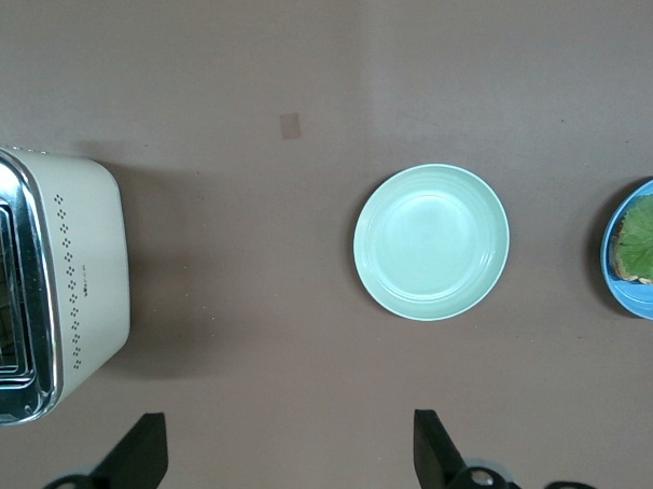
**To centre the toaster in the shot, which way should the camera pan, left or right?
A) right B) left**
B

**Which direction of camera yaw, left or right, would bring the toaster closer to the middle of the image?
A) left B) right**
A

